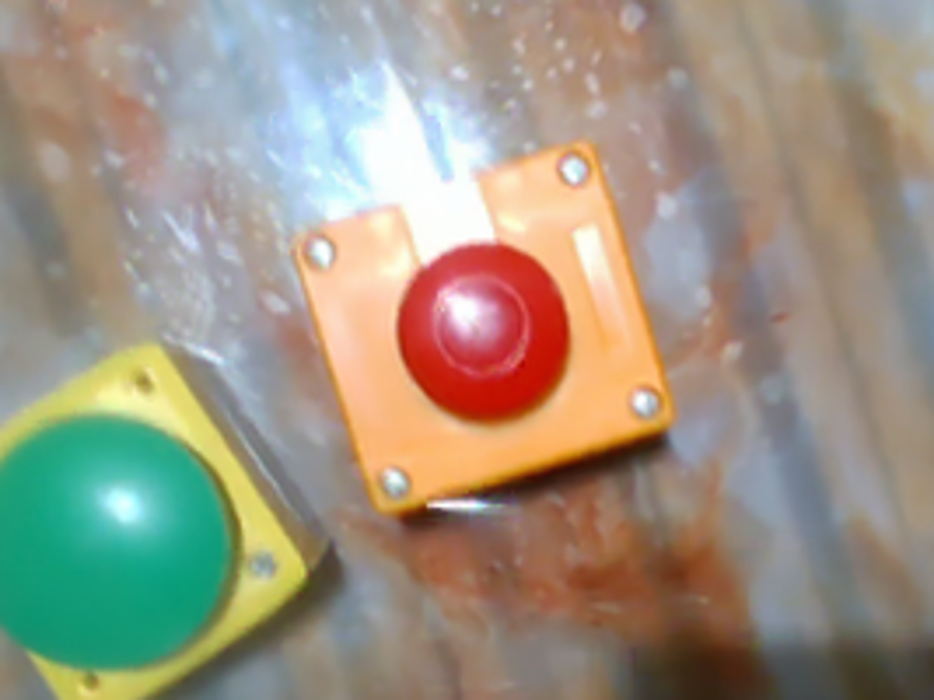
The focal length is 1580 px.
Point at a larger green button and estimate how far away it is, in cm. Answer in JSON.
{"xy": [106, 526], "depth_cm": 36.1}
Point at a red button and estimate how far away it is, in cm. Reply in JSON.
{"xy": [477, 313], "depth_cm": 36.3}
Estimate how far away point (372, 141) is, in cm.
44.3
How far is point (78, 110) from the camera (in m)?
0.45
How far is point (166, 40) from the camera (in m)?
0.44
